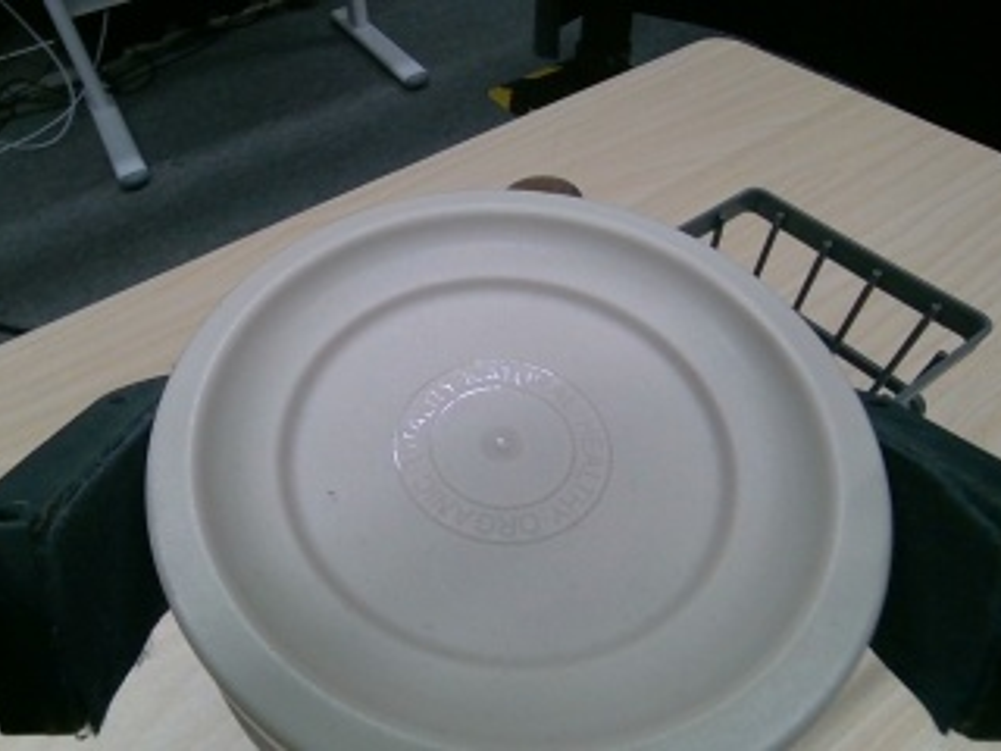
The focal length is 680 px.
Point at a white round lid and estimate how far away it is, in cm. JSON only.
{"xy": [517, 495], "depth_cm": 7.6}
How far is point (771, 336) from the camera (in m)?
0.079
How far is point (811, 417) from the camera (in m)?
0.074
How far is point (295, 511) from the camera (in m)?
0.074
